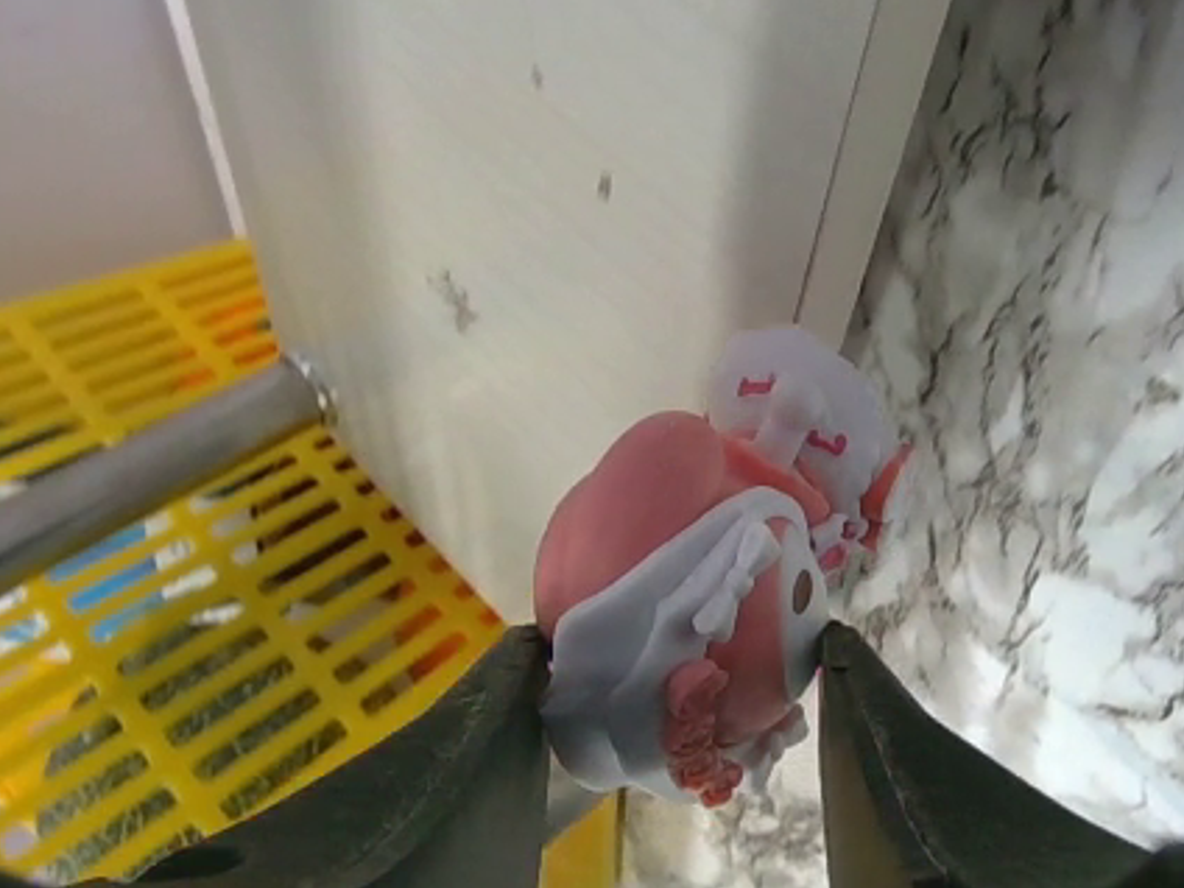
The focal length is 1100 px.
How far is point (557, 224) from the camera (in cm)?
20.0
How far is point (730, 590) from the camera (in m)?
0.13
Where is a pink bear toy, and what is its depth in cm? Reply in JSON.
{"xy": [685, 562], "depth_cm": 12.7}
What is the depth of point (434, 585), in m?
0.38
